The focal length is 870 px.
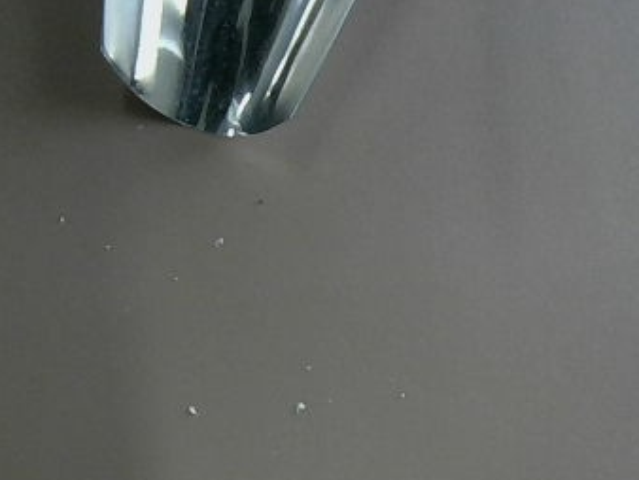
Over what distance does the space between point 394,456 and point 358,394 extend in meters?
0.027

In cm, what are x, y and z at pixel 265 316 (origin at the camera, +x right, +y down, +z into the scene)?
(-2.0, 2.8, 32.7)

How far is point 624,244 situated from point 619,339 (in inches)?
1.45

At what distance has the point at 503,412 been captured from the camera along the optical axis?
1.077ft

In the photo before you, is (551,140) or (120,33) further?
(551,140)

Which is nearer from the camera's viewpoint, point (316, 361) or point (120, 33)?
point (120, 33)

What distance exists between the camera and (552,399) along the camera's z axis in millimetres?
329

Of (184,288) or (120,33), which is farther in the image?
(184,288)

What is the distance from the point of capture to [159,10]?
1.011 feet

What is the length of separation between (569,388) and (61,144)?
210 mm

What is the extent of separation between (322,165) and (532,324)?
100 millimetres

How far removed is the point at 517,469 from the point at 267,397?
0.099 meters

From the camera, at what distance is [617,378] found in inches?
12.94

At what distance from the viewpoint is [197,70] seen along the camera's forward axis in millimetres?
313

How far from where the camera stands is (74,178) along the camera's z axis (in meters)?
0.327

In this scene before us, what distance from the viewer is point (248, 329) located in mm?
327

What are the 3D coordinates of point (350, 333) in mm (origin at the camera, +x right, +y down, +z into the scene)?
(12, 35, 328)

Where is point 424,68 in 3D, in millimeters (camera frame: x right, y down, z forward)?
(39, -64, 327)

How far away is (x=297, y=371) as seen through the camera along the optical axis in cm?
32.8

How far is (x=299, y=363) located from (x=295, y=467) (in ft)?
0.128

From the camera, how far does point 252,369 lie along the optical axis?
0.327 meters
